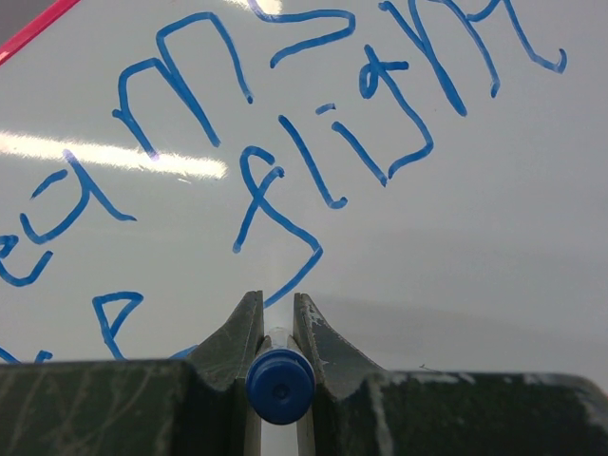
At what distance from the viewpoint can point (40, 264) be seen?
175mm

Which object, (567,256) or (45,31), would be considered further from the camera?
(567,256)

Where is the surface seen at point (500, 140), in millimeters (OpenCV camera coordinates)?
(87, -39, 188)

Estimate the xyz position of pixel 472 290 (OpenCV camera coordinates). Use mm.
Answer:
(76, 28, 190)

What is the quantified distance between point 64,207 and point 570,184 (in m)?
0.228

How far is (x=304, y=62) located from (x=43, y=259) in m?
0.144

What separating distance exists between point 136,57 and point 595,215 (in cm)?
21.9

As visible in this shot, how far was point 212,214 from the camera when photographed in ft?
0.589

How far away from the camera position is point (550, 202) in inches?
7.54

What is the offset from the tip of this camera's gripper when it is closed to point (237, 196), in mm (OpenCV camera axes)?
(-21, -42, 32)

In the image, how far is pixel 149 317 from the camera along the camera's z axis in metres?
0.179

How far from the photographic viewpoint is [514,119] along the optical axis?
18.8 centimetres

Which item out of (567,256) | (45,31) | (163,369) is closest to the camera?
(163,369)

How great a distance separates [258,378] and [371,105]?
0.460ft

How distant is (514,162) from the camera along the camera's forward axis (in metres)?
0.189

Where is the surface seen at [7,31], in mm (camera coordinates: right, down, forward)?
(-129, -85, 172)

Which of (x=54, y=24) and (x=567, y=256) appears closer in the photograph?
(x=54, y=24)

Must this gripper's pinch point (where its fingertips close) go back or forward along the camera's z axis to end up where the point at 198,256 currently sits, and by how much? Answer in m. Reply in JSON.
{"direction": "forward", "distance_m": 0.032}

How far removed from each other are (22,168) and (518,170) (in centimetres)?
22.0

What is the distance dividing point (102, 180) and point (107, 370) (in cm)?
16.2

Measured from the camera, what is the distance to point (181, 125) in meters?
0.177

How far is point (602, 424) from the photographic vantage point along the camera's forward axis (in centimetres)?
3.3

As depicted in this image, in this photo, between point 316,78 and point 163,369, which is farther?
point 316,78

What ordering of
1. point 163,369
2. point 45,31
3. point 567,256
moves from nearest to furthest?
point 163,369, point 45,31, point 567,256

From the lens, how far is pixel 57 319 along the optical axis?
17.6cm

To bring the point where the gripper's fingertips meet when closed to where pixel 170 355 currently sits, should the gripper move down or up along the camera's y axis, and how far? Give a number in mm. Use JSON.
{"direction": "down", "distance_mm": 29}

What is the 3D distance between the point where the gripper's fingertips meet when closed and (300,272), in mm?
37
